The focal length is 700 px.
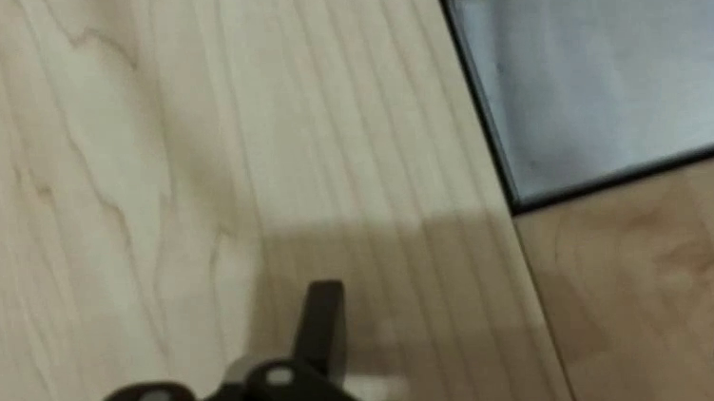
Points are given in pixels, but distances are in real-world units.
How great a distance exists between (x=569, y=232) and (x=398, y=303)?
51 mm

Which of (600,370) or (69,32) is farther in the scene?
(69,32)

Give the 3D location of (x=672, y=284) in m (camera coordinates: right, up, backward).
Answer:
(0.085, -0.023, -0.181)

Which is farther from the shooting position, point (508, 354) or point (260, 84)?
point (260, 84)

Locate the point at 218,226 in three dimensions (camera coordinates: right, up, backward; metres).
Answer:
(-0.036, -0.007, -0.187)

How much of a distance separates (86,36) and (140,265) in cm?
6.7

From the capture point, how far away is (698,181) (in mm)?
188

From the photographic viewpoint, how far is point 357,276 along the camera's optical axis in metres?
0.183

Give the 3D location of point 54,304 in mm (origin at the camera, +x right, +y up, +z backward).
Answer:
(-77, -27, -183)

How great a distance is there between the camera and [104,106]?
19.7 centimetres

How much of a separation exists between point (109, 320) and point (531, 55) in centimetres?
13.5

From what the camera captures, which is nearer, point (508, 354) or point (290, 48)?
point (508, 354)

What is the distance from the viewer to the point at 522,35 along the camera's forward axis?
0.199 m

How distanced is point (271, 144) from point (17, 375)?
3.40 inches

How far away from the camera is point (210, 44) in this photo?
0.659ft

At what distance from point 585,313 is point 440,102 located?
0.230 ft

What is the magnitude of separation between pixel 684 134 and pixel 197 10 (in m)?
0.141

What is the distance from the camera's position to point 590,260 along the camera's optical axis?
0.185 m

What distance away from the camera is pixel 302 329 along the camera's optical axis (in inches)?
5.23

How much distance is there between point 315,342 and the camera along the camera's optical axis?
0.419 ft

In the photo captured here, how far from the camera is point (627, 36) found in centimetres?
19.7
